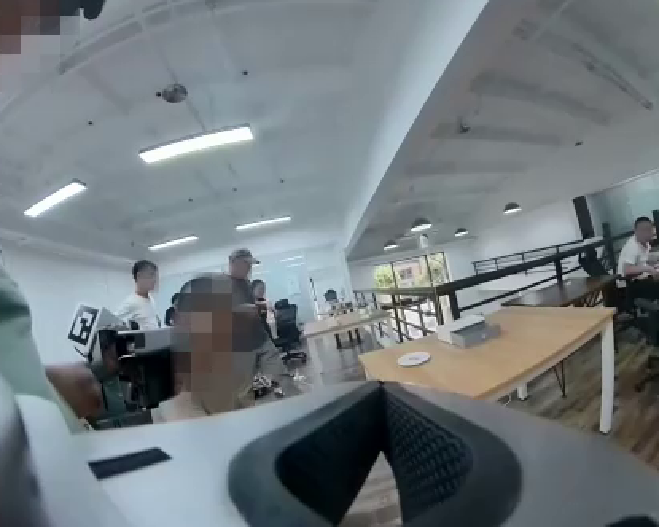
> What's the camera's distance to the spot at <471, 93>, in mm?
2648 mm
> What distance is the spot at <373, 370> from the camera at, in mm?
1046 mm
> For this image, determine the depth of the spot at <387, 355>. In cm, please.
120 cm
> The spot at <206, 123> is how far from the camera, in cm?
302 cm
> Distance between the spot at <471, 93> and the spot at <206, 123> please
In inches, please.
150 in
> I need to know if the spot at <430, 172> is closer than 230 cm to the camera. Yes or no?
no
